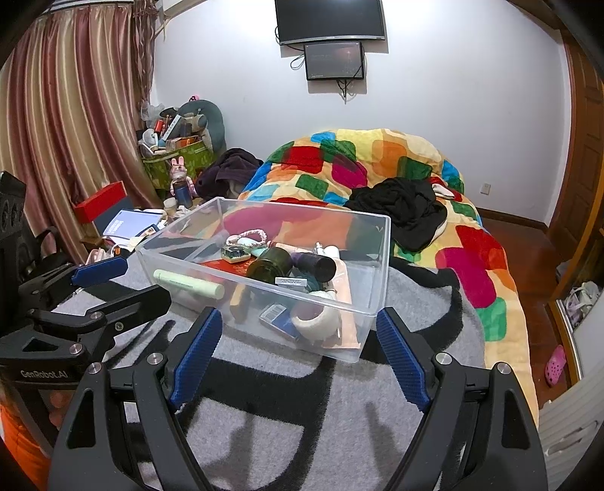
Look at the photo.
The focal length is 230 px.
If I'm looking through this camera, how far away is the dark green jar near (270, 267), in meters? approximately 0.230 m
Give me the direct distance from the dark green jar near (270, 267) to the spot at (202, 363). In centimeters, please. approximately 15.5 cm
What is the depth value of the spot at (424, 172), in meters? approximately 0.751 m
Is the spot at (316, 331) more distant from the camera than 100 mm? yes
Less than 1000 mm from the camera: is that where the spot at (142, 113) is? no
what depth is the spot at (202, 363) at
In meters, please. approximately 0.077 m
